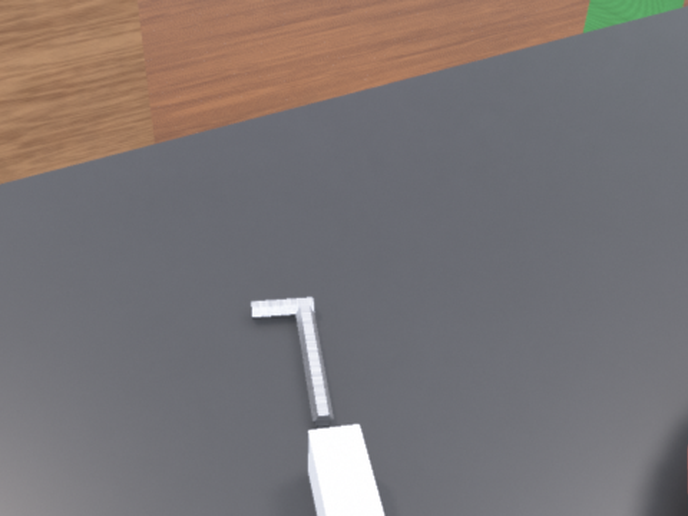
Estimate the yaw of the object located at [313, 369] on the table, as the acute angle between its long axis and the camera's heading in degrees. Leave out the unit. 10
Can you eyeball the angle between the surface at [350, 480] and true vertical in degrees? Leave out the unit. 90
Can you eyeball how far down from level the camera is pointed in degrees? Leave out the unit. 38
